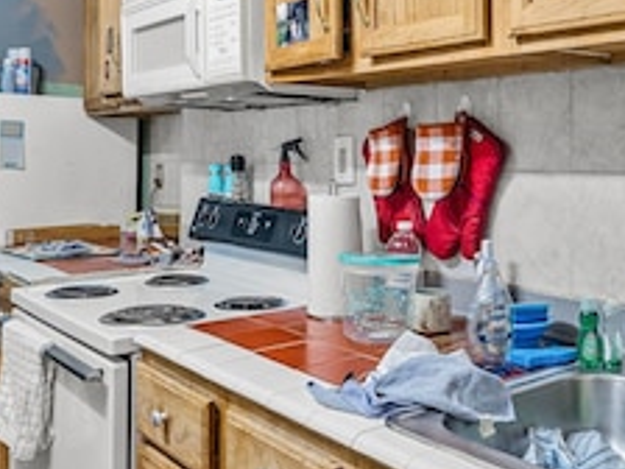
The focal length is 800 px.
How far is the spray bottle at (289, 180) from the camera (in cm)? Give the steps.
Edges: (289, 139), (289, 210)
Physical size: about 20.6 cm
Size in the image = 210 - 139 = 71 px
Distance from the camera = focal length * physical size / size in the image = 800 * 20.6 / 71 = 232.1 cm
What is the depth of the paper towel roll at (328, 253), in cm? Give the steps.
Edges: (335, 193), (335, 317)
Physical size: about 29.4 cm
Size in the image = 317 - 193 = 124 px
Distance from the camera = focal length * physical size / size in the image = 800 * 29.4 / 124 = 189.7 cm
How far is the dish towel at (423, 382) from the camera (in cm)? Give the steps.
Edges: (308, 384), (508, 388)
Physical size: about 29.6 cm
Size in the image = sqrt((508 - 308)^2 + (388 - 384)^2) = 200 px
Distance from the camera = focal length * physical size / size in the image = 800 * 29.6 / 200 = 118.4 cm
